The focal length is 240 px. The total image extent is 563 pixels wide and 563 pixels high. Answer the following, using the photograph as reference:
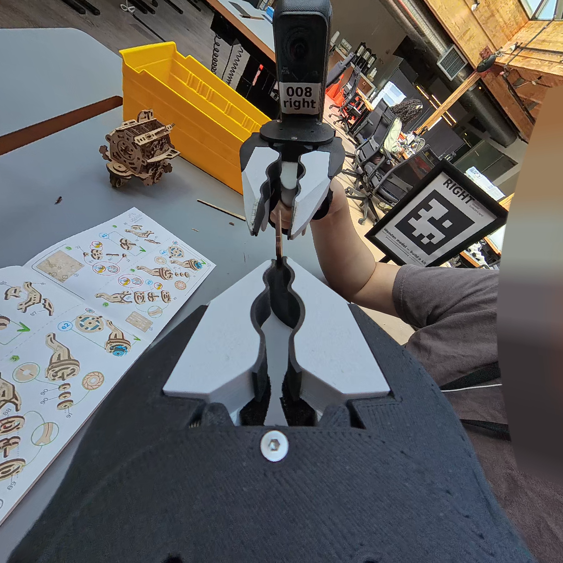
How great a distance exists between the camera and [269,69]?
1333 mm

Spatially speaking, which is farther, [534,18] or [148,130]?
[534,18]

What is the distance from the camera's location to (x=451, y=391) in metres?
0.332

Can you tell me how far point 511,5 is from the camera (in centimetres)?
452.8

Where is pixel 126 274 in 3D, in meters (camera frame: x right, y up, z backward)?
(-0.182, 0.008, -0.278)

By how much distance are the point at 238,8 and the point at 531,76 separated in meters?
6.670

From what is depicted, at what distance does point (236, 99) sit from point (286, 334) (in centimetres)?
54.7

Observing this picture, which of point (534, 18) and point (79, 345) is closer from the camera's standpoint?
point (79, 345)

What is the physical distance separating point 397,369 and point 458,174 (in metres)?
0.798

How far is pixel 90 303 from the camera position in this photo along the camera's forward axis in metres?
0.245

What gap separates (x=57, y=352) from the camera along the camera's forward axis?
0.200 m

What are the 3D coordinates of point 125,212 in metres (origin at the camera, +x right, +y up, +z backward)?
(-0.217, 0.096, -0.328)

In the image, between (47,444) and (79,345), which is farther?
(79,345)

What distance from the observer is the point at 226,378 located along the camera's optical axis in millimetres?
68

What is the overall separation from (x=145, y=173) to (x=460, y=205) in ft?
2.594

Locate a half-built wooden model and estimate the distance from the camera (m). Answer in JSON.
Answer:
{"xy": [138, 147], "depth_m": 0.312}

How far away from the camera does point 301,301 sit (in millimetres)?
97

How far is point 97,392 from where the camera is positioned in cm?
20.1

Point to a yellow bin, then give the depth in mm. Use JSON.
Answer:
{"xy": [188, 112], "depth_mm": 401}

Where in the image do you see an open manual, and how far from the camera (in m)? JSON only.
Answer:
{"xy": [91, 304], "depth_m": 0.245}
